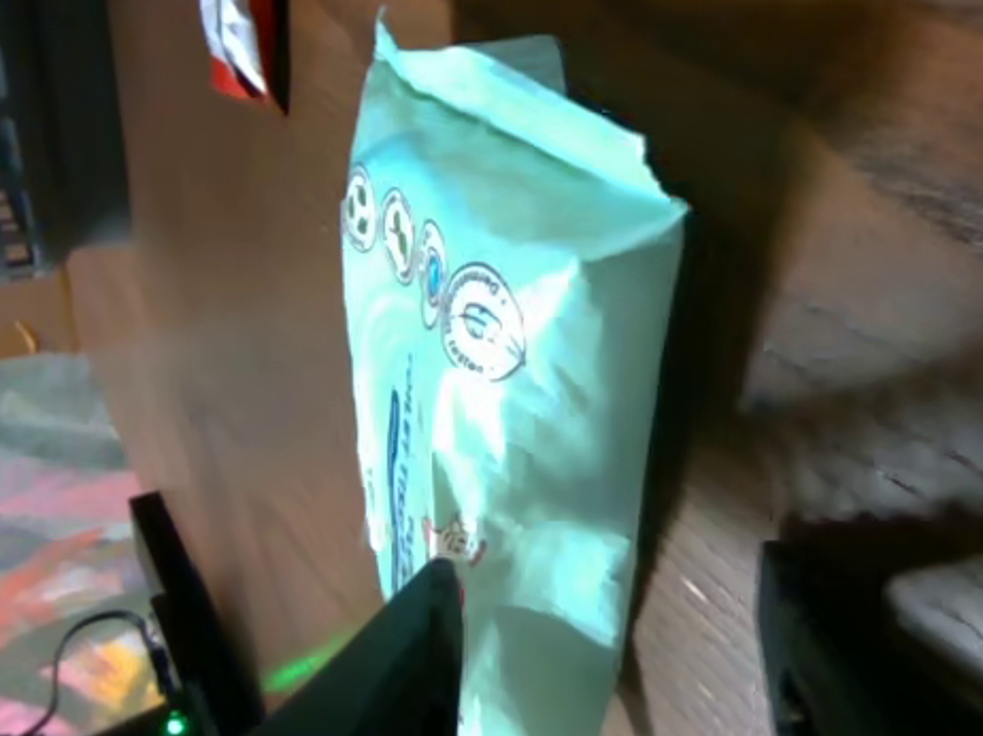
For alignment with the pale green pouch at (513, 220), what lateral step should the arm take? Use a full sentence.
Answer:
The off-center distance of the pale green pouch at (513, 220) from the gripper centerline is 0.010 m left.
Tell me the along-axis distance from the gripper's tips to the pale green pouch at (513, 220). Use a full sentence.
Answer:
Along the gripper's pointing direction, the pale green pouch at (513, 220) lies ahead of the fingertips by 0.011 m.
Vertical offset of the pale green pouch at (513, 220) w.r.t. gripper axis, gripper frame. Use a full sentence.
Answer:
From the hand camera's perspective, the pale green pouch at (513, 220) is offset from the gripper centerline by 0.051 m up.
